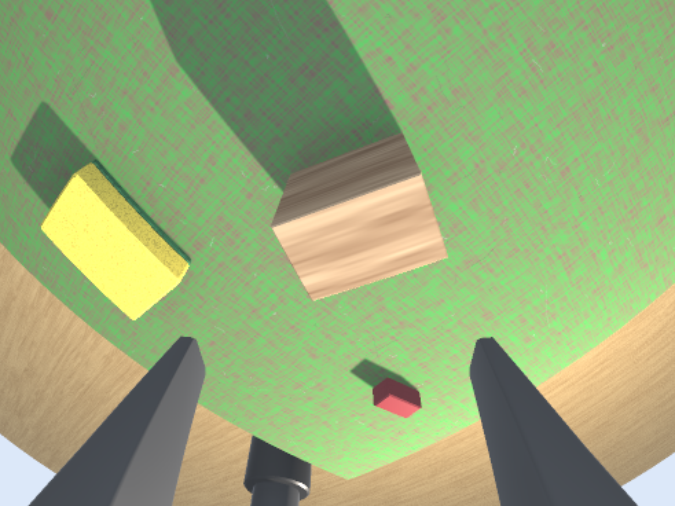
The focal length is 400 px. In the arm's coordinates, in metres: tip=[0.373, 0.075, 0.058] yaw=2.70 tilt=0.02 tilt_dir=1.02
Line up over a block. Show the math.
Block: pixel (358, 219)
Spot straight below the gripper: (340, 233)
Offset right in the picture: about 0.009 m
Offset up in the picture: about 0.007 m
Picture right, in the arm's axes = (cos(yaw), sin(yaw)) = (cos(2.70), sin(2.70)) = (-0.904, 0.427)
Picture up, in the arm's axes = (-sin(yaw), cos(yaw)) = (-0.427, -0.904)
Move = offset right * picture right + offset up * picture up = 0.009 * (-0.904, 0.427) + 0.007 * (-0.427, -0.904) = (-0.011, -0.002) m
Goal = tip + move = (0.373, 0.075) + (-0.011, -0.002) = (0.362, 0.073) m
Length of the move = sqrt((-0.011)^2 + (-0.002)^2) = 0.011 m
Lined up before the move (within 0.02 m)? 0.011 < 0.02, so yes
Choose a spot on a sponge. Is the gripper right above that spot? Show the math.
Sponge: pixel (114, 241)
Spot straight below the gripper: (340, 233)
Offset right in the picture: about -0.164 m
Offset up in the picture: about -0.033 m
Picture right, in the arm's axes = (cos(yaw), sin(yaw)) = (cos(2.70), sin(2.70)) = (-0.904, 0.427)
Picture up, in the arm's axes = (-sin(yaw), cos(yaw)) = (-0.427, -0.904)
Move = offset right * picture right + offset up * picture up = -0.164 * (-0.904, 0.427) + (-0.033) * (-0.427, -0.904) = (0.162, -0.040) m
Goal = tip + move = (0.373, 0.075) + (0.162, -0.040) = (0.535, 0.035) m
Length of the move = sqrt(0.162^2 + (-0.040)^2) = 0.167 m
Lined up (within 0.02 m)? 0.167 >= 0.02, so no
